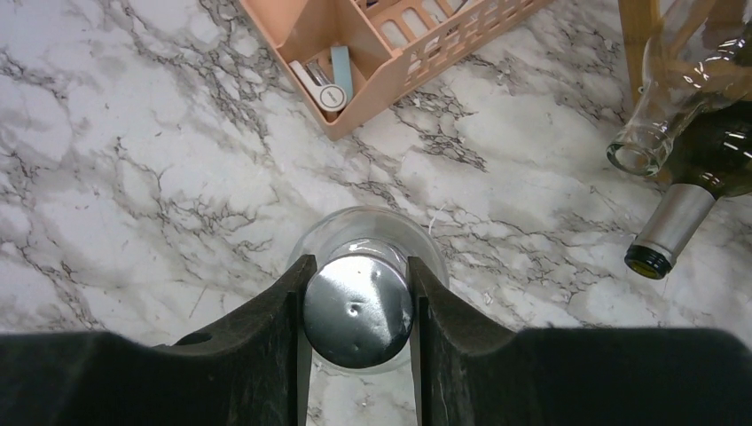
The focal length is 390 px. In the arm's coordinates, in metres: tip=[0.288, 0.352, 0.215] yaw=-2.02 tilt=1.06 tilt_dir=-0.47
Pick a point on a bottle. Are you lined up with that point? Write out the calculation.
Bottle: pixel (708, 163)
Going straight down, the gripper lands at: (364, 264)
Error right in the image ≈ 0.248 m
Error up in the image ≈ 0.076 m
Image right, in the arm's axes = (cos(yaw), sin(yaw)) = (cos(-2.02), sin(-2.02)) = (-0.434, -0.901)
Image up, in the arm's axes = (-sin(yaw), cos(yaw)) = (0.901, -0.434)
Move = error right × image right + error up × image up = 0.248 × (-0.434, -0.901) + 0.076 × (0.901, -0.434) = (-0.039, -0.256) m
Goal = tip + move = (0.288, 0.352) + (-0.039, -0.256) = (0.249, 0.096) m
Length of the move = √((-0.039)² + (-0.256)²) = 0.259 m
Lined up (within 0.02 m)? 0.259 ≥ 0.02, so no
